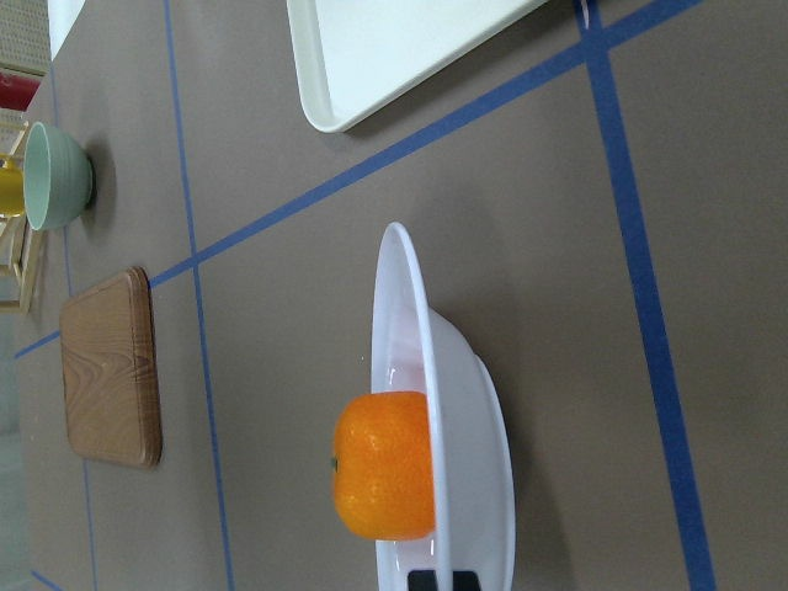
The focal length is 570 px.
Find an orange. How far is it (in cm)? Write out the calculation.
Location: (384, 501)
Endpoints: (377, 394), (386, 538)
Span in pixels = sqrt((386 - 377)^2 + (538 - 394)^2) = 144 px
Real span ≈ 5.5 cm
Depth = focal length * real span / span in pixels = 570 * 5.5 / 144 = 21.8 cm
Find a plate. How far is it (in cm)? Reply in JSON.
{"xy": [474, 520], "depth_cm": 17.6}
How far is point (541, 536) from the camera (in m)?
0.27
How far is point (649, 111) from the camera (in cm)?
22.9
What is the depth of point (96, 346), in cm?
69.3
